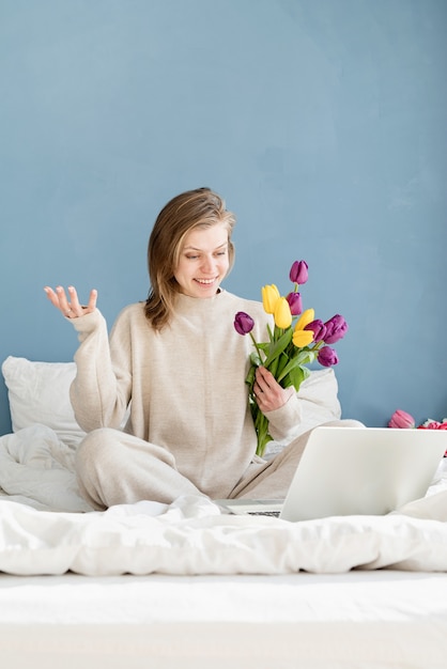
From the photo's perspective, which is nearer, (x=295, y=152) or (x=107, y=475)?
(x=107, y=475)

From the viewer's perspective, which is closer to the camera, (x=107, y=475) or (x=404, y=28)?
(x=107, y=475)

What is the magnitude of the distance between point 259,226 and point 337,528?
265 cm

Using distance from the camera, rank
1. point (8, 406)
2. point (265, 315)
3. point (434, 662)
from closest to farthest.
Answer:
point (434, 662), point (265, 315), point (8, 406)

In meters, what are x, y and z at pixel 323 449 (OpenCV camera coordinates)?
(0.17, 0.19, 1.57)

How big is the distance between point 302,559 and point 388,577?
108 mm

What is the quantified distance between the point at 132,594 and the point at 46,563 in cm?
13

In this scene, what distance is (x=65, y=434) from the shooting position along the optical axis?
10.1 feet

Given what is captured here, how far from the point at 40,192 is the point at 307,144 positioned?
108 centimetres

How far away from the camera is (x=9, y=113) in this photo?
3.48 m

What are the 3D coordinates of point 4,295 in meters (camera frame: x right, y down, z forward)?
(-0.80, -0.14, 3.46)

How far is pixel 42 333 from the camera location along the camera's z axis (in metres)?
3.49

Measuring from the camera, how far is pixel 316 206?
3.78 m

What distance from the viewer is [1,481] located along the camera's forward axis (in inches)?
94.0

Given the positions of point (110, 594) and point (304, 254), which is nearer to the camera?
point (110, 594)

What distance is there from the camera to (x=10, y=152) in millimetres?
3484

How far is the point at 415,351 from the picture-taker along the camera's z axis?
3.84 meters

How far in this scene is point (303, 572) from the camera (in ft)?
3.82

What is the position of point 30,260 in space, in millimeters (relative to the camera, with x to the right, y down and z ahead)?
(-716, -276, 3488)

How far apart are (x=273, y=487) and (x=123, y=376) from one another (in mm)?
509

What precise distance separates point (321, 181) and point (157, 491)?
2062mm

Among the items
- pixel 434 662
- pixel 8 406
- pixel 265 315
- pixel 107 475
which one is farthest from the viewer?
pixel 8 406

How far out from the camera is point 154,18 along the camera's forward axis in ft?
11.9
